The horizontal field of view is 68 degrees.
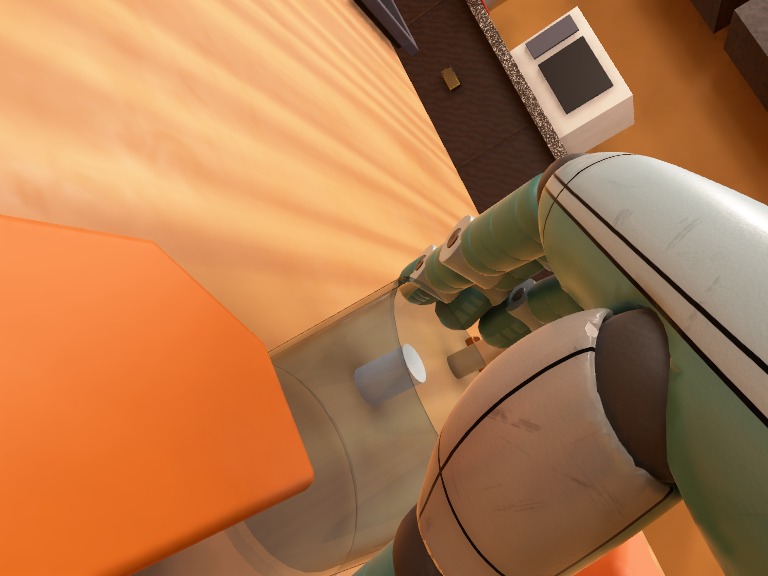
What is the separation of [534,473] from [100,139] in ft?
0.60

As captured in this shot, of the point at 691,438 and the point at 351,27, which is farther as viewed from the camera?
the point at 351,27

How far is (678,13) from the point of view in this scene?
3.41 metres

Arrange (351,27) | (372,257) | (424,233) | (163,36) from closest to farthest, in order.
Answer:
(163,36), (372,257), (424,233), (351,27)

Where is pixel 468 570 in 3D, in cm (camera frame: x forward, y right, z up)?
(9.9, 1.5, -4.9)

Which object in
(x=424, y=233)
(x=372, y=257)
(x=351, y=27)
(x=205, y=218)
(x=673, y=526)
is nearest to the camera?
(x=205, y=218)

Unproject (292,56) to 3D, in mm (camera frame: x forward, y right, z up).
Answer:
(437, -70, 176)

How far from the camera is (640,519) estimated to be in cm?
8.6

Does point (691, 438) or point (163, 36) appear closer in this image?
point (691, 438)

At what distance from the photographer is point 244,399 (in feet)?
0.39

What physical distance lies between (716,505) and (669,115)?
12.665ft

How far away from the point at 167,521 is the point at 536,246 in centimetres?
11.2

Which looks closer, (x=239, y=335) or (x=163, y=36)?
(x=239, y=335)

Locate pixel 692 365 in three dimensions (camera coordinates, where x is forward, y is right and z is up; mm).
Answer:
(73, 39, -10)

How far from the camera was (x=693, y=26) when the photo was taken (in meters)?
3.37

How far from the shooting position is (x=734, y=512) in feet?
0.21

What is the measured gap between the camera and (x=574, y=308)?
21.0 centimetres

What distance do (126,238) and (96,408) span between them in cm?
3.8

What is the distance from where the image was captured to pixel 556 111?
2.92m

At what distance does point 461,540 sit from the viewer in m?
0.10

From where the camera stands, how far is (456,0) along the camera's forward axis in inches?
119.35

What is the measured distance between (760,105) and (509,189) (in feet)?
5.28
